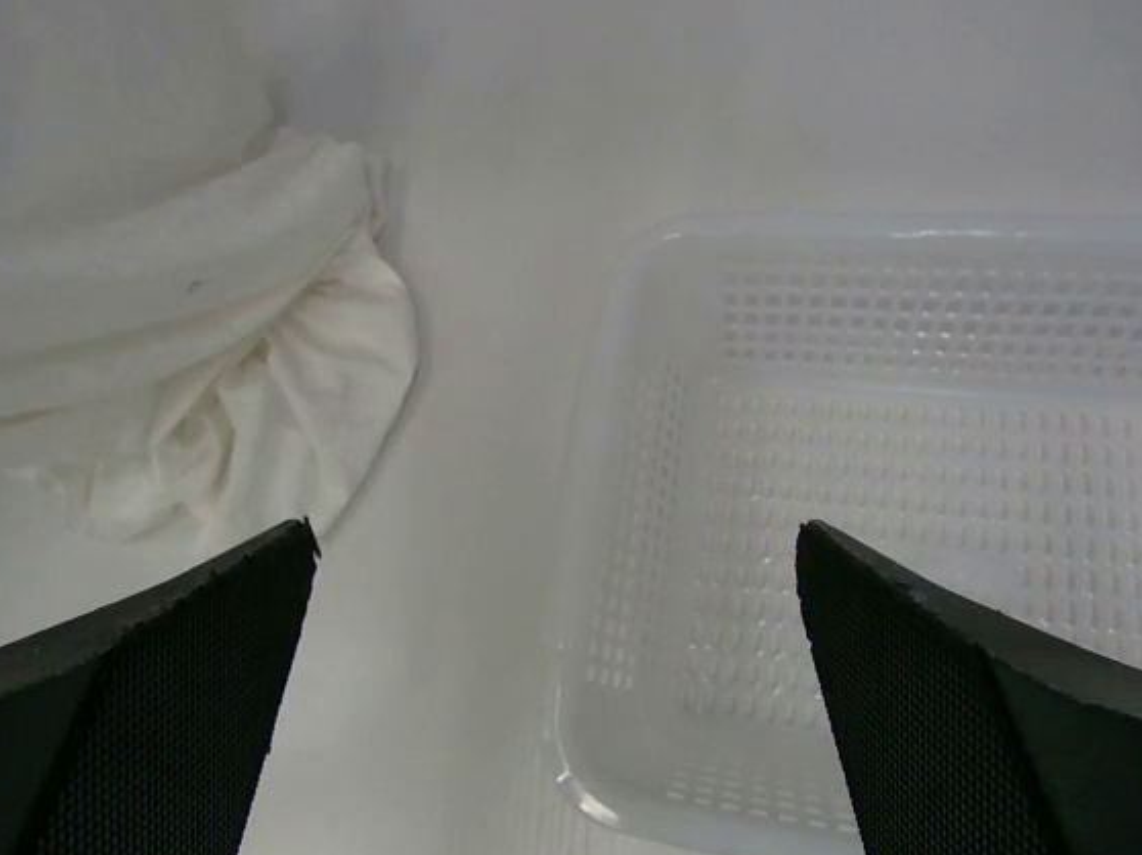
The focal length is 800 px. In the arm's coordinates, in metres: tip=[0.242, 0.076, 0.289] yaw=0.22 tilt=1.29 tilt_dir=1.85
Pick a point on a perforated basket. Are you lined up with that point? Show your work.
Perforated basket: pixel (979, 440)
Going straight down, the gripper lands at: (670, 682)
Error right in the image: about 0.164 m
Error up in the image: about 0.115 m
Image right, in the arm's axes = (cos(yaw), sin(yaw)) = (cos(0.22), sin(0.22)) = (0.976, 0.218)
Image up, in the arm's axes = (-sin(yaw), cos(yaw)) = (-0.218, 0.976)
Move = error right * image right + error up * image up = 0.164 * (0.976, 0.218) + 0.115 * (-0.218, 0.976) = (0.135, 0.148) m
Goal = tip + move = (0.242, 0.076) + (0.135, 0.148) = (0.377, 0.224) m
Distance to move = sqrt(0.135^2 + 0.148^2) = 0.200 m
Lined up (within 0.02 m)? 0.200 >= 0.02, so no
